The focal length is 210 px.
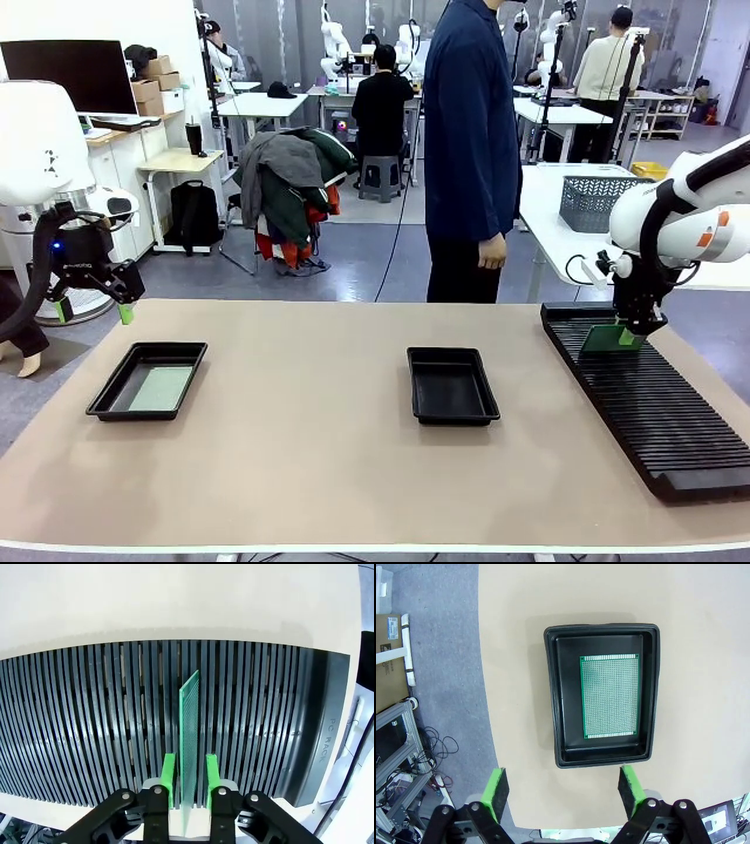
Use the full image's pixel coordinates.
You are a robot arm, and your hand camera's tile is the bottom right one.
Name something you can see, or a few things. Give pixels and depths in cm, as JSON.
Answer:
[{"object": "BCB", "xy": [609, 695], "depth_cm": 28.1}]

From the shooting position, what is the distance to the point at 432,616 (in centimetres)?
102.4

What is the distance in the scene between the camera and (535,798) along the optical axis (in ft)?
1.15

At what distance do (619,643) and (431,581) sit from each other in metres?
1.32

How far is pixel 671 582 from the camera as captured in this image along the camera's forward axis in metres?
0.22

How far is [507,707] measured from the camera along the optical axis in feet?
0.95

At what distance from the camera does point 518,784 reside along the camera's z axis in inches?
13.41

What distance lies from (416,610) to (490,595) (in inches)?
48.62

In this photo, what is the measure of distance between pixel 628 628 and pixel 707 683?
0.17 m

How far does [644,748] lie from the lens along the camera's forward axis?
0.28 m

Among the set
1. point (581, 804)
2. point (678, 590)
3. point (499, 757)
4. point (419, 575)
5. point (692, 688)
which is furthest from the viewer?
point (419, 575)

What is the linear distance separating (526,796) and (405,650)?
4.233ft

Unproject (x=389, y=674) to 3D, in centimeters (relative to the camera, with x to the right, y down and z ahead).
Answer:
(-107.1, -19.8, 96.6)

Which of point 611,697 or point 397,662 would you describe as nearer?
point 611,697

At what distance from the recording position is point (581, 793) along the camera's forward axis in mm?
346

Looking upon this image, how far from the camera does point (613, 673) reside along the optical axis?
0.27 metres

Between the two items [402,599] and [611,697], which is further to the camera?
[402,599]

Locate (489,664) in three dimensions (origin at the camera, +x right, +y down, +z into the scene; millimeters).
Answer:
(-99, -58, 269)
